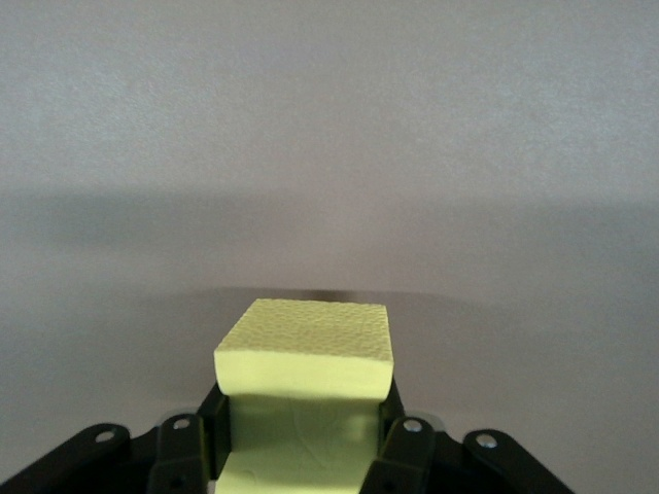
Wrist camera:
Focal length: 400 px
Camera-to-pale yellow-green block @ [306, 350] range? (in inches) ~5.1 in
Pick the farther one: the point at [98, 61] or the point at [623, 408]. the point at [623, 408]
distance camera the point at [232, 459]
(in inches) ~5.3 in
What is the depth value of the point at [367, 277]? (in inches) ~8.6 in
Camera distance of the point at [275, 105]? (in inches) ~7.9 in
